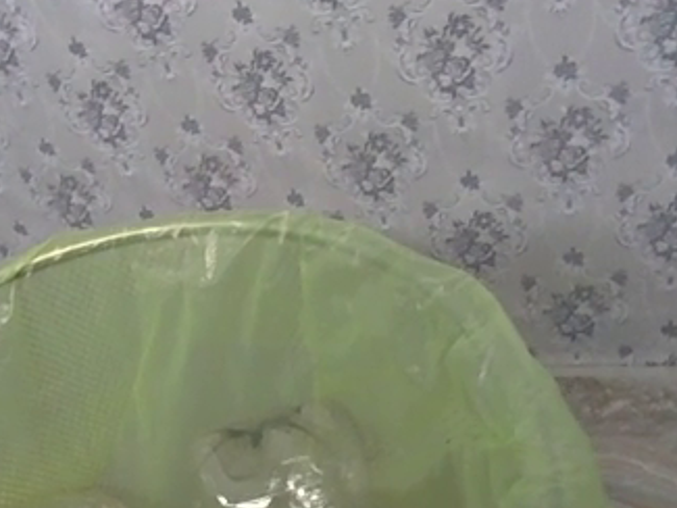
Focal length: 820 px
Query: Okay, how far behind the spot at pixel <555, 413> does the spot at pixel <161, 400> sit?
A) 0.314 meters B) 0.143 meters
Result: B)
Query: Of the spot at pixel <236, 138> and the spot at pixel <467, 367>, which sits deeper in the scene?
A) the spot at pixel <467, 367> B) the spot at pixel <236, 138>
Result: B)
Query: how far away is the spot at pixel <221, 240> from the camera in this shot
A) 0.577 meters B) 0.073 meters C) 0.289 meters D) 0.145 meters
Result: C)
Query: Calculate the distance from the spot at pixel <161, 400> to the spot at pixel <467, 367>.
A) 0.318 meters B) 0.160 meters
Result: B)
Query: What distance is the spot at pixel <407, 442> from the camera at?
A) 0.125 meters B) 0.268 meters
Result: B)
